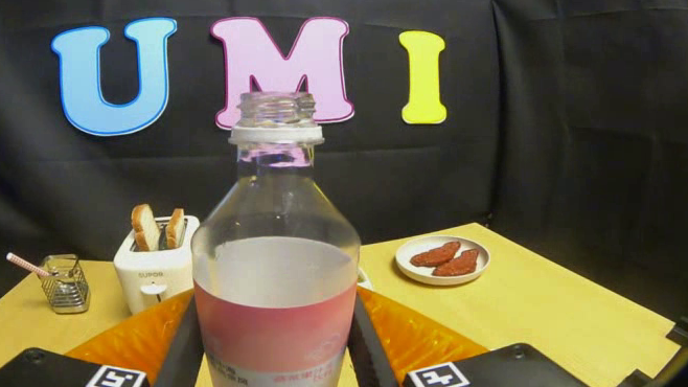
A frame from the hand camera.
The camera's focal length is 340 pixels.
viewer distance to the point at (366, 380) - 0.097 m
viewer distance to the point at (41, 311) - 0.419 m
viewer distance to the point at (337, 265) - 0.109 m
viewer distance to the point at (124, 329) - 0.095 m
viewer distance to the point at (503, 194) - 1.172 m
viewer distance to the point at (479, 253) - 0.708 m
